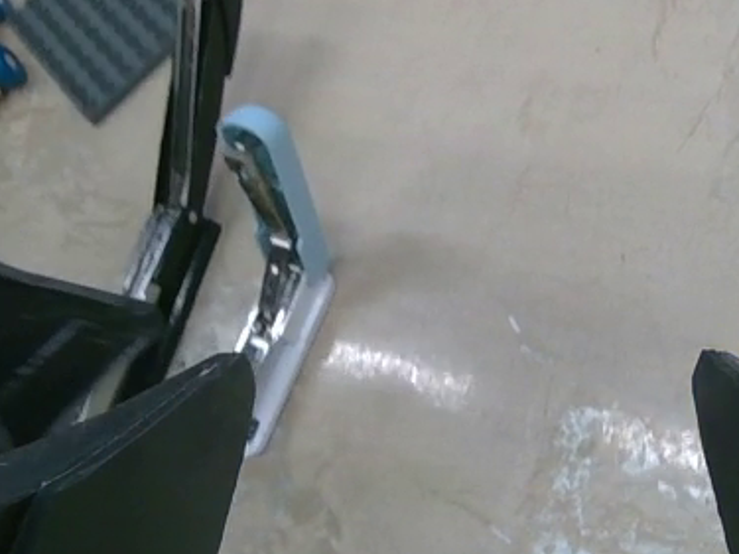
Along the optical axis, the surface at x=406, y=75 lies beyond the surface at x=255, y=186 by 9 cm.
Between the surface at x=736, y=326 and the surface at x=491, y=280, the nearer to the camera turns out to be the surface at x=736, y=326.
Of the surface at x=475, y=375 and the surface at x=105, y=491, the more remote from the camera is the surface at x=475, y=375.
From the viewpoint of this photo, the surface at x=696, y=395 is 14 cm away.
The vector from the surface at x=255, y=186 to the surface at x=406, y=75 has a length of 14 cm.
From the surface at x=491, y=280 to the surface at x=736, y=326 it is 12 cm.
